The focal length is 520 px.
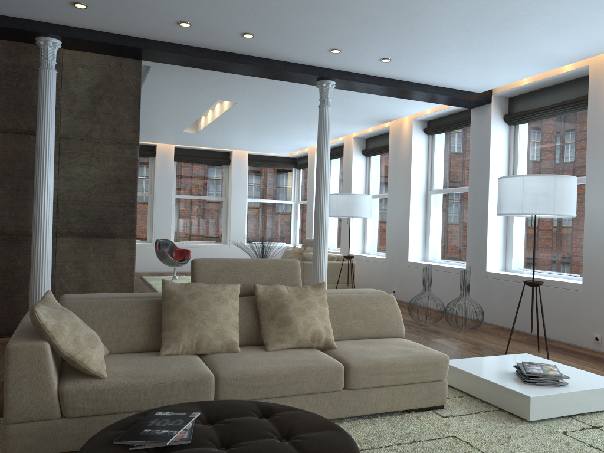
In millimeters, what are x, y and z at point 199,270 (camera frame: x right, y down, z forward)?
(-685, 294, 3502)

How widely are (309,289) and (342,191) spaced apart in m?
7.26

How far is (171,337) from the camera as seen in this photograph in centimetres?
312

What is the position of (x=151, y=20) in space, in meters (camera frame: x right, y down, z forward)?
(-1.36, -1.86, 4.71)

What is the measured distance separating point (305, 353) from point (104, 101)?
367cm

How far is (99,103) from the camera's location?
5426 mm

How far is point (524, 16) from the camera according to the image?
4.37m

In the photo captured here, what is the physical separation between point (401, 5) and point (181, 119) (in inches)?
226

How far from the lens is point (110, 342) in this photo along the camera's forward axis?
10.2ft

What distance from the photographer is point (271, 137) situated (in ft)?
35.3

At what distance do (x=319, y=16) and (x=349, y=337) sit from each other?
2.72 meters

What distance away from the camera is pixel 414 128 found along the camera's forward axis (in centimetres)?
855

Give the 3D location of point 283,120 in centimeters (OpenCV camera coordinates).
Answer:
(-32, -182, 899)

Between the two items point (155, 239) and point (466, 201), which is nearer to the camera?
point (466, 201)

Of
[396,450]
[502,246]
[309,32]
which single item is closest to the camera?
[396,450]

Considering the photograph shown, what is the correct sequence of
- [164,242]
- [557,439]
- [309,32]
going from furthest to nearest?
[164,242]
[309,32]
[557,439]

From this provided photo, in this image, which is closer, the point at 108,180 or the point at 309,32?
the point at 309,32

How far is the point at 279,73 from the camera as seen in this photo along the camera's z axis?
587 cm

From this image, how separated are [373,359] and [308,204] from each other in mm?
9229

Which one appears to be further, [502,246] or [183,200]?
[183,200]

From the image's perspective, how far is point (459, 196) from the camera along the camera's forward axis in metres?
7.92

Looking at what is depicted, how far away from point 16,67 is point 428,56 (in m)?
4.14

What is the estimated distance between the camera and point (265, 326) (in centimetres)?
340
